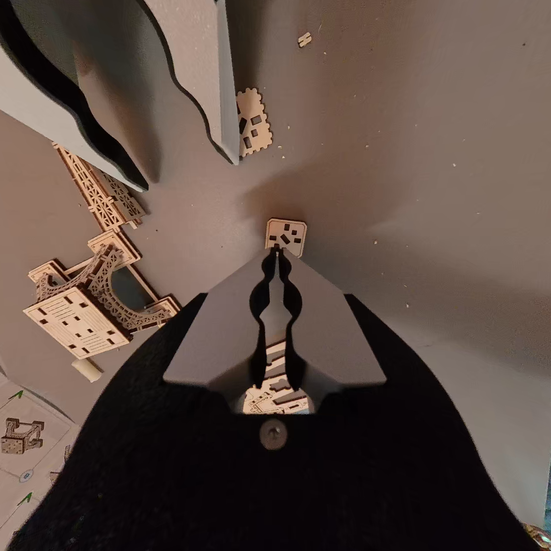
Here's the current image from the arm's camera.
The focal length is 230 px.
What's the 3D distance the surface at (x=96, y=363) to the surface at (x=543, y=183)? (in cm) Digits only.

36.3

Let me know the depth of the surface at (x=18, y=416). (in cm) Digits only.

22.7

Could you estimate how far the surface at (x=543, y=183) is from the camera? (in cm) Digits only.

13.6

Need to know the nearer one: the surface at (x=334, y=184) or the surface at (x=96, y=363).

surface at (x=334, y=184)

Say whether the surface at (x=87, y=122) is located less than 21 centimeters from the camera that shot this.

Yes

Camera distance of the surface at (x=430, y=0)? (in cm) Digits only.

10.3

